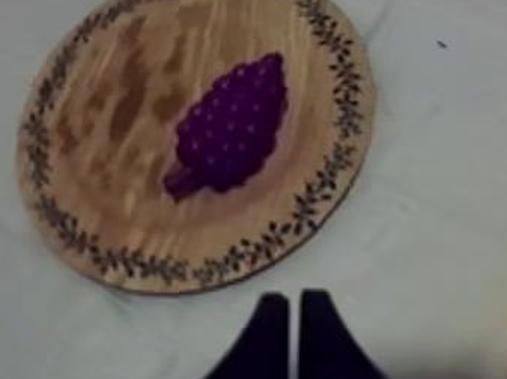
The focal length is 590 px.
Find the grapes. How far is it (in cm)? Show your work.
Pixel: (232, 122)
Opposite edges: (173, 196), (284, 72)
Size in the image = sqrt((284 - 173)^2 + (196 - 72)^2) = 166 px
True size ≈ 12.3 cm
Distance from the camera = focal length * true size / size in the image = 590 * 12.3 / 166 = 43.7 cm
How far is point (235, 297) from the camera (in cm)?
40.1
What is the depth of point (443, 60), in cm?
46.6
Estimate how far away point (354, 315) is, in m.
0.388
